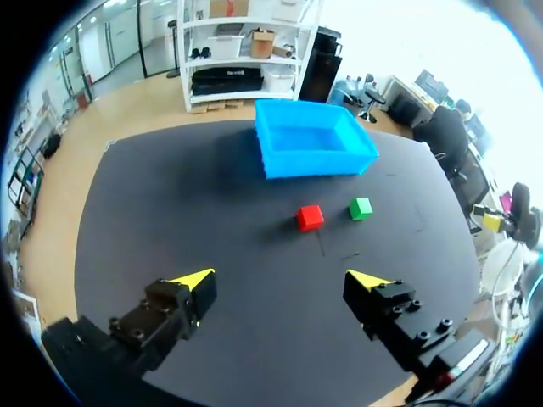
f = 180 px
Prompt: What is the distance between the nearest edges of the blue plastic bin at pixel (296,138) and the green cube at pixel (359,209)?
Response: 6.4 cm

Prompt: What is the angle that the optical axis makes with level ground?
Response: 60°

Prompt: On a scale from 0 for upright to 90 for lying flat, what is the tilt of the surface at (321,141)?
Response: 88°

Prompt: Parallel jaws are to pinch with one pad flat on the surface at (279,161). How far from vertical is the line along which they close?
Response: 85°

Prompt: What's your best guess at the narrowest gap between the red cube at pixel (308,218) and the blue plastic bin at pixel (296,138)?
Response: 7.1 cm

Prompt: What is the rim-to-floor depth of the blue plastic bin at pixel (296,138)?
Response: 6.6 cm

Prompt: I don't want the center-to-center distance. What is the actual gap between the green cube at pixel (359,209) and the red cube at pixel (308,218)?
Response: 7.2 cm

